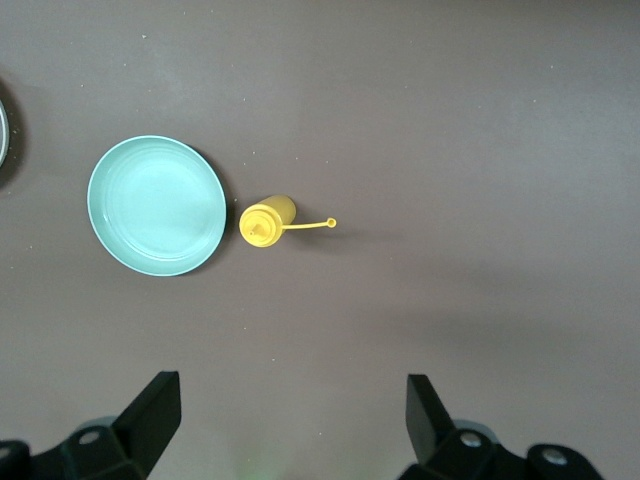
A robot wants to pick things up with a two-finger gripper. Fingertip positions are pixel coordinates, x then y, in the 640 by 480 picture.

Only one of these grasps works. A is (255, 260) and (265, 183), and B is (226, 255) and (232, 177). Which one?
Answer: A

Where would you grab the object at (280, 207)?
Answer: [[266, 254], [283, 196]]

